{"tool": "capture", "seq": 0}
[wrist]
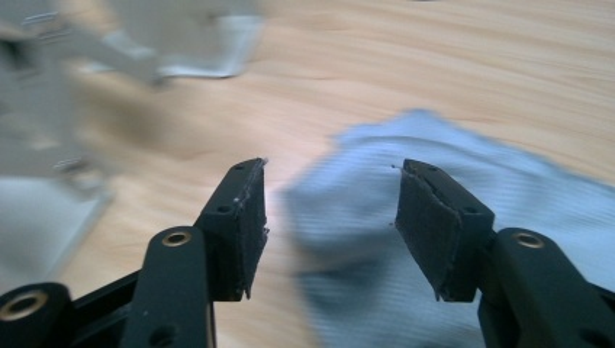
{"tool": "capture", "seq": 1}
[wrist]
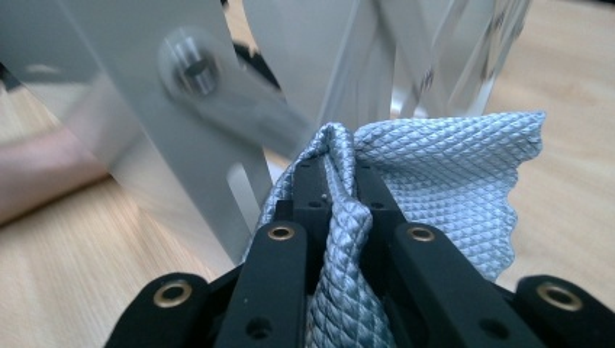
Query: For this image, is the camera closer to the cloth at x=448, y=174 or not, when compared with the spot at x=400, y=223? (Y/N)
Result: N
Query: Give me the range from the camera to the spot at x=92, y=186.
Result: about 25.2 cm
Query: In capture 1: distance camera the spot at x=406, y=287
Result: about 6.5 cm
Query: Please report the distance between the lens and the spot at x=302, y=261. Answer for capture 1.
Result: about 6.2 cm
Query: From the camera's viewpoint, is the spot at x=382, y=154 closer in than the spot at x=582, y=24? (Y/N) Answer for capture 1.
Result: Y
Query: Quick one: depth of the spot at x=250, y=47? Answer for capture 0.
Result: about 26.4 cm
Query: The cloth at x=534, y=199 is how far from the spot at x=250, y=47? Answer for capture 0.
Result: about 22.9 cm
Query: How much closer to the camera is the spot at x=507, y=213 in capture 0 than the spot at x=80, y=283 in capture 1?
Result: 3.3 cm
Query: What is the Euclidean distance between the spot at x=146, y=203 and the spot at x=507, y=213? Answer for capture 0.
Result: about 20.1 cm
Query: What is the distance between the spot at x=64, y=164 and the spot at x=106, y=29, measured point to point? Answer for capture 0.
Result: about 19.2 cm
